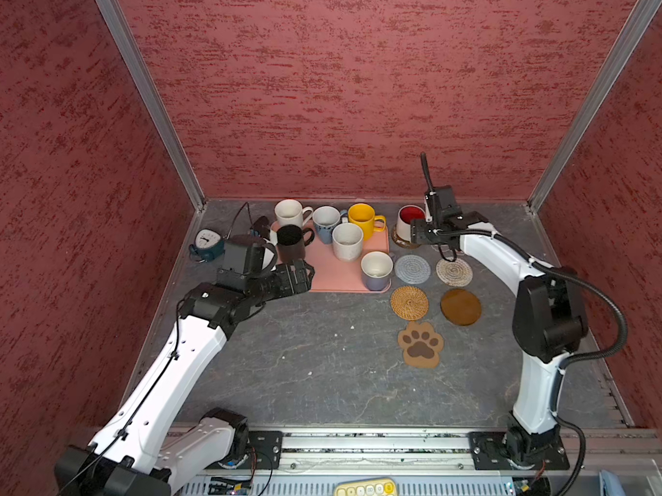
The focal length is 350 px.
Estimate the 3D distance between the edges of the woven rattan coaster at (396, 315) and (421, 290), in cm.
10.4
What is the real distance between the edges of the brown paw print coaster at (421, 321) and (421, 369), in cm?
12.2
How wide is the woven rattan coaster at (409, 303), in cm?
10.0
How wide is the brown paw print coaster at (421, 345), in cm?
12.1
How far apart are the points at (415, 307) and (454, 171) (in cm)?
48.2
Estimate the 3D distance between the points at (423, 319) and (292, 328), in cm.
35.7
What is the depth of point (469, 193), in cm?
124.9
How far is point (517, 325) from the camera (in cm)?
56.9
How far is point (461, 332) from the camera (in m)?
0.937
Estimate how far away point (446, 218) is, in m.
0.732
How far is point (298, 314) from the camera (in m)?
0.971
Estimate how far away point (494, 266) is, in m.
0.628
